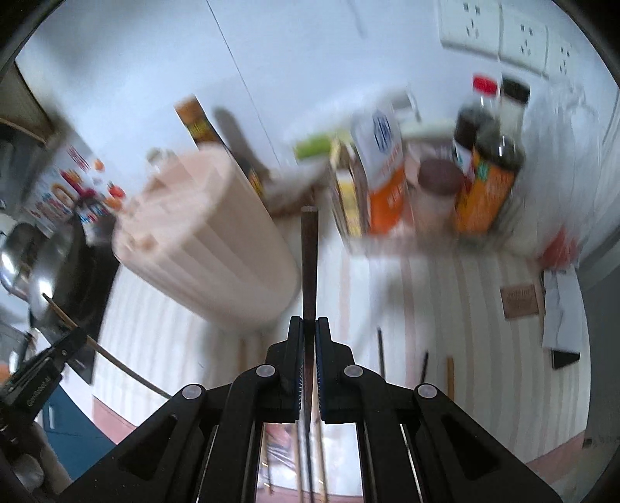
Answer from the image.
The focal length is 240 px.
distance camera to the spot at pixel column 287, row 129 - 28.1 cm
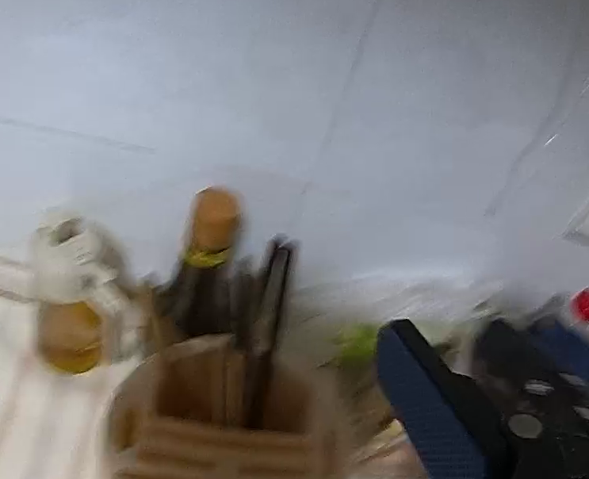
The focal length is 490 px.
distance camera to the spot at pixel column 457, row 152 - 34.2 cm
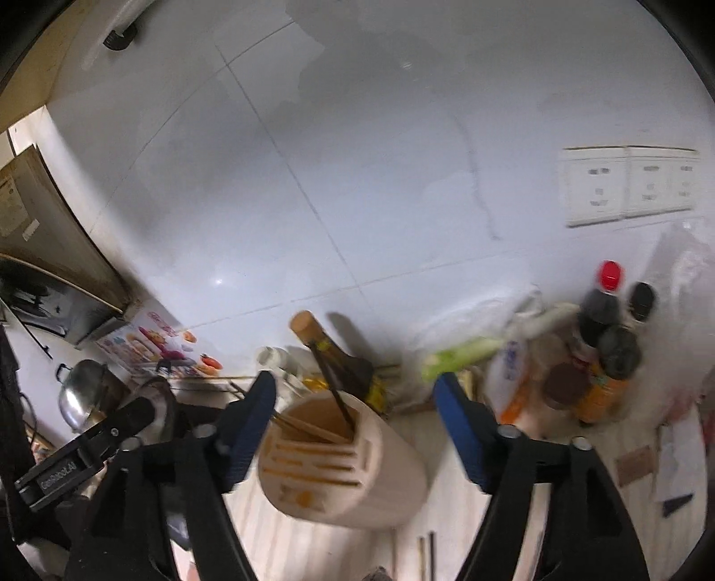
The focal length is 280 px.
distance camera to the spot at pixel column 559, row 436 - 25.1 cm
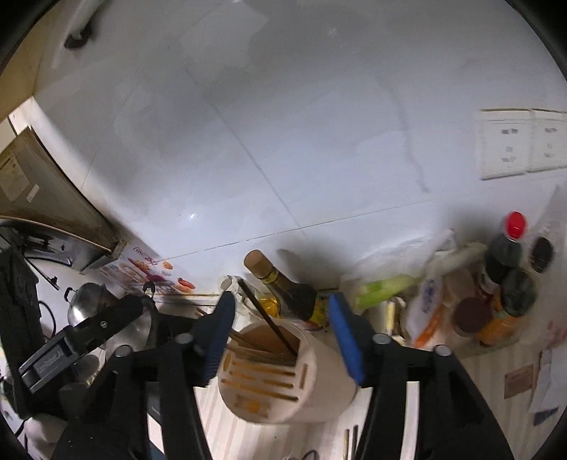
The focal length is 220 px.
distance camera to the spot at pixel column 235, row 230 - 38.0 cm
